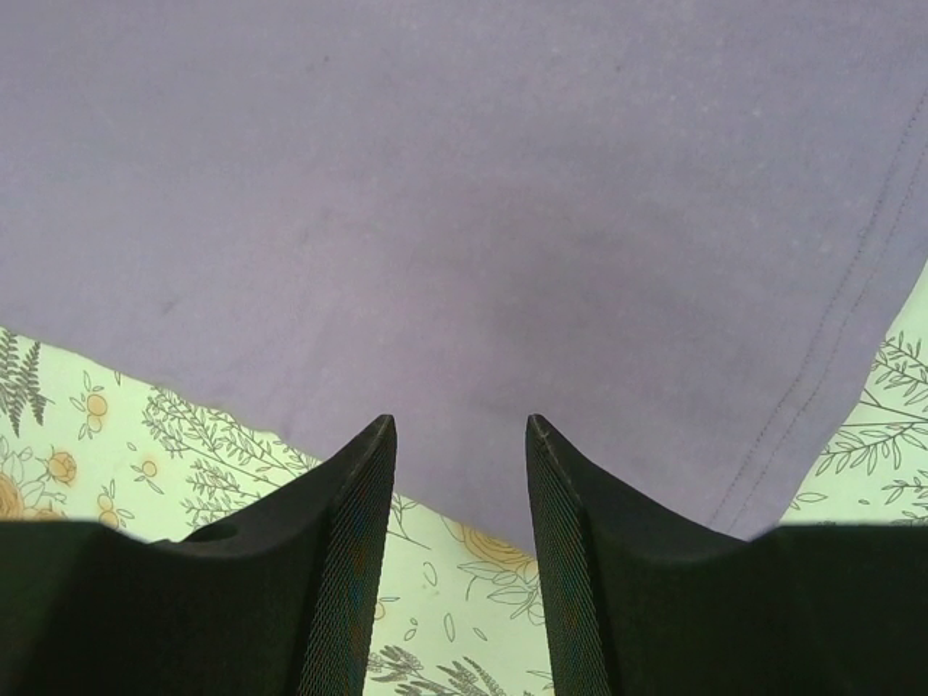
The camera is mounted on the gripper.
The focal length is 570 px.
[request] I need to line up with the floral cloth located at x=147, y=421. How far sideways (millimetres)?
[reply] left: 154
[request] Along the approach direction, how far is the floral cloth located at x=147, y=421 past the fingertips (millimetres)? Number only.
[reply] 71
